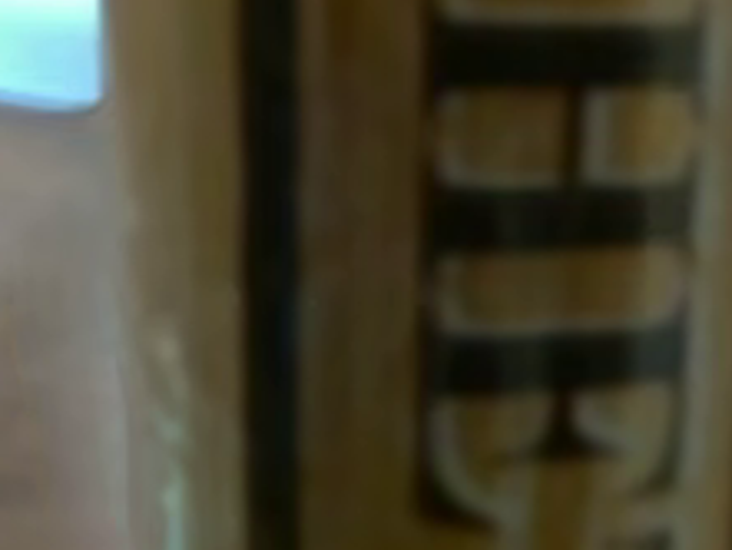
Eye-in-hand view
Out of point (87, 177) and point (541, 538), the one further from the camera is point (87, 177).
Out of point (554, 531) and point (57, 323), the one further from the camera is point (57, 323).
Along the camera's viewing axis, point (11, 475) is 0.273 m out.
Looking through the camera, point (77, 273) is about 0.286 m away.
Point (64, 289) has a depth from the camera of 0.284 m.
